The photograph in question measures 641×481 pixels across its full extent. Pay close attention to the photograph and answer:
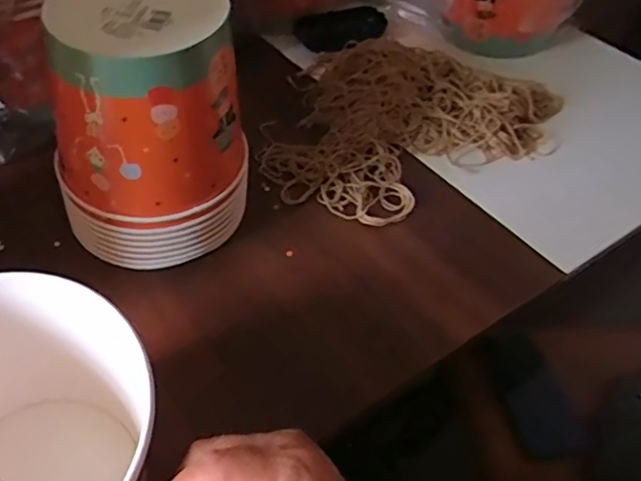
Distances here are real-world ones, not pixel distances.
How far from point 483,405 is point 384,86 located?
43.0 centimetres

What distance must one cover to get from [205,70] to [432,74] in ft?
1.089

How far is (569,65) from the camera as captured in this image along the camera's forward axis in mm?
830

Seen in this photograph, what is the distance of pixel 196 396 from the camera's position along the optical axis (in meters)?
0.409

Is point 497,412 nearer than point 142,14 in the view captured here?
No

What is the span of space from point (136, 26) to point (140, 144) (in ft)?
0.263

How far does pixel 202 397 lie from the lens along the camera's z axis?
0.411 metres

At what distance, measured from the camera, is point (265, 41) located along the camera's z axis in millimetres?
719

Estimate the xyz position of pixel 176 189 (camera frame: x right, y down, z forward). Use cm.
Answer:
(-11.2, -3.9, 43.3)

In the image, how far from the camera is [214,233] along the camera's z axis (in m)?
0.479

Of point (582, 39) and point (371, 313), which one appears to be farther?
point (582, 39)

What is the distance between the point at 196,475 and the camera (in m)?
0.247

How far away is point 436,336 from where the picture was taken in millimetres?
484

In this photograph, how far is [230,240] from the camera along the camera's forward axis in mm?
510

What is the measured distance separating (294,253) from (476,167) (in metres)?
0.226

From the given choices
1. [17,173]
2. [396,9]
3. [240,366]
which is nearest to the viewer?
[240,366]

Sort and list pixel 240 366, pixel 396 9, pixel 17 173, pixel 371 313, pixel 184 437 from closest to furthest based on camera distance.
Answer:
pixel 184 437 → pixel 240 366 → pixel 371 313 → pixel 17 173 → pixel 396 9

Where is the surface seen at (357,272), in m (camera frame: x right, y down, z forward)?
(0.029, 0.029, 0.514)

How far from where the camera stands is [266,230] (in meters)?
0.530

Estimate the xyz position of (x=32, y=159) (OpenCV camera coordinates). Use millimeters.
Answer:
(-296, -84, 554)

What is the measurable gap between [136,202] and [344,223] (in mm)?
203

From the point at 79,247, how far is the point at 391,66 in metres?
0.377

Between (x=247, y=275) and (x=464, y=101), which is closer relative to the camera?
(x=247, y=275)
